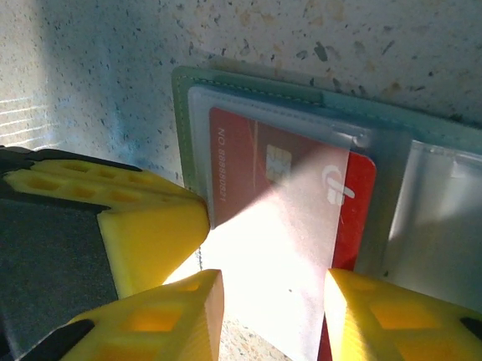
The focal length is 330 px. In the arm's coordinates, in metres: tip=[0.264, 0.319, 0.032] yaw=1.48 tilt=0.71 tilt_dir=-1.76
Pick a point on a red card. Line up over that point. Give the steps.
Red card: at (251, 160)
Spot straight below the gripper: (297, 264)
Error right in the image ~ -0.017 m
Error up in the image ~ 0.031 m
Image right, in the arm's axes = (cos(yaw), sin(yaw)) = (cos(1.48), sin(1.48)) = (0.091, 0.996)
Image up, in the arm's axes = (-sin(yaw), cos(yaw)) = (-0.996, 0.091)
Move = error right * image right + error up * image up = -0.017 * (0.091, 0.996) + 0.031 * (-0.996, 0.091) = (-0.032, -0.014) m
Goal = tip + move = (0.264, 0.319) + (-0.032, -0.014) = (0.232, 0.305) m
Length of the move = sqrt((-0.032)**2 + (-0.014)**2) = 0.035 m
Lined up to begin with (within 0.02 m)? 0.035 >= 0.02, so no
